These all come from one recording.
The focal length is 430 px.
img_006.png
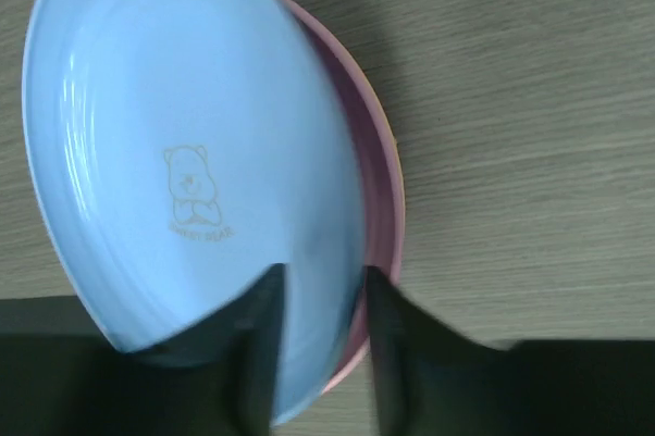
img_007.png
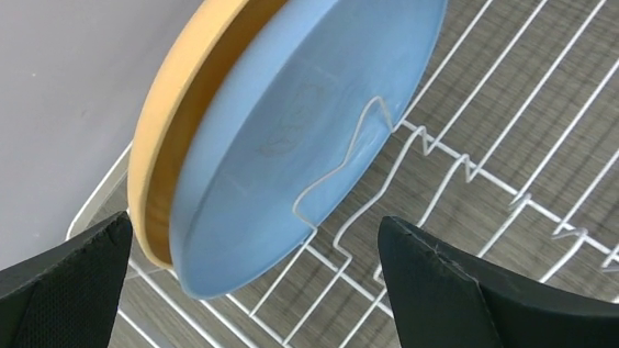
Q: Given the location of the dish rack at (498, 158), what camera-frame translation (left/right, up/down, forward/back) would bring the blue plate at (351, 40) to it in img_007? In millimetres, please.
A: 119 millimeters right; 54 millimeters down; 90 millimeters forward.
